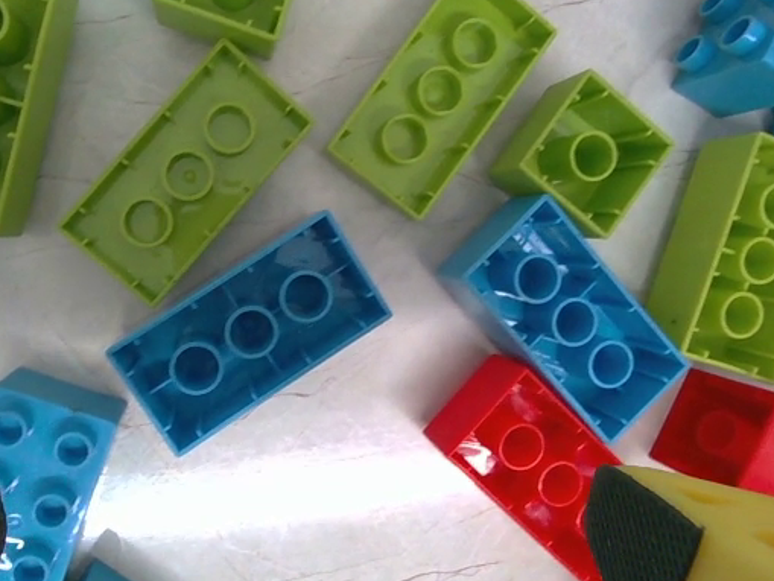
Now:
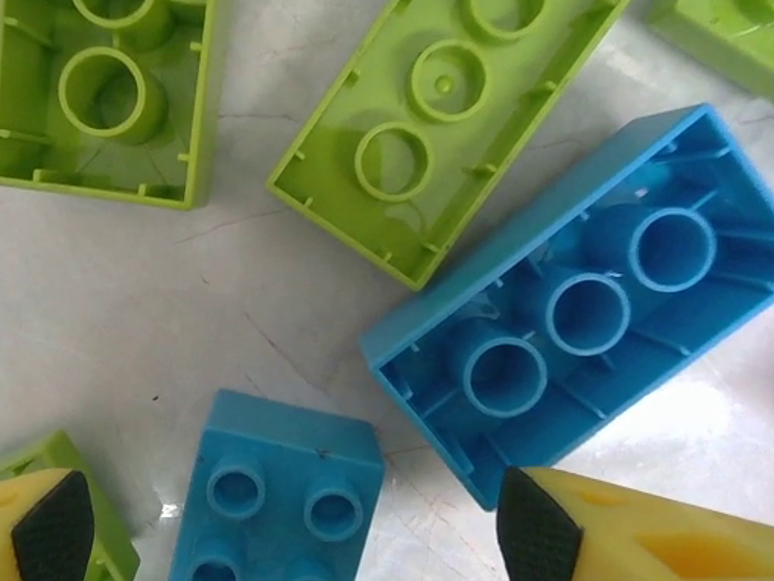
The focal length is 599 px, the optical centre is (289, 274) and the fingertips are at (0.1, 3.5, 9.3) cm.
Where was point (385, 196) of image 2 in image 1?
[138, 244]
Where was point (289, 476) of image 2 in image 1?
[47, 424]
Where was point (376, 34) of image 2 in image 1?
[138, 140]
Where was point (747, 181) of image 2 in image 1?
[351, 259]
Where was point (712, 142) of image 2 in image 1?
[331, 233]
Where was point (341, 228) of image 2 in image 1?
[106, 261]
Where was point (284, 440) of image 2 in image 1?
[48, 400]
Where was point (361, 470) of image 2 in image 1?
[98, 424]
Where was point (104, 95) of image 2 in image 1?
out of view
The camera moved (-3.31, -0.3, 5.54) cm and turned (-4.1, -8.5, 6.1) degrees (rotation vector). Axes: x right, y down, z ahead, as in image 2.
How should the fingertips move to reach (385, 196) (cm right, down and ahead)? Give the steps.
In image 1: (138, 244)
Lens distortion: small
Corrected for the turn = (138, 244) rotated by (4.1, 8.5, -6.1) degrees = (225, 213)
Shift in x = 225 - 385 = -160 px
Pixels from centre = 225 - 289 = -64 px
Depth = (focal length · move right - pixels from centre · move ahead) / shift = (599 · (-3.31) - (-64) · 5.54) / (-160) = (-1982.69 - (-354.56)) / (-160) = -1628.13 / (-160) = 10.2 cm
Right of the camera = (x - centre x) · depth / focal length = (385 - 289) · 10.2 / 599 = 1.6 cm
Down from the camera = (y - centre y) · depth / focal length = (196 - 274) · 10.2 / 599 = -1.3 cm
From the fingertips = (right, down, depth) - fingertips = (1.6, -1.3, 10.2) - (0.1, 3.5, 9.3) = (1.5, -4.8, 0.9) cm
If I closed now, would that point be between the fingertips? no
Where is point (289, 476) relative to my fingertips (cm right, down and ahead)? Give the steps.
In image 1: (47, 424)
Lens distortion: small
Corrected for the turn = (47, 424) rotated by (4.1, 8.5, -6.1) degrees = (162, 392)
Shift in x = 162 - 289 = -127 px
Pixels from centre = 162 - 289 = -127 px
Depth = (focal length · move right - pixels from centre · move ahead) / shift = (599 · (-3.31) - (-127) · 5.54) / (-127) = (-1982.69 - (-703.58)) / (-127) = -1279.11 / (-127) = 10.1 cm
Right of the camera = (x - centre x) · depth / focal length = (289 - 289) · 10.1 / 599 = 0.0 cm
Down from the camera = (y - centre y) · depth / focal length = (476 - 274) · 10.1 / 599 = 3.4 cm
From the fingertips = (right, down, depth) - fingertips = (0.0, 3.4, 10.1) - (0.1, 3.5, 9.3) = (-0.1, -0.1, 0.8) cm
If I closed now, would that point be between the fingertips? maybe
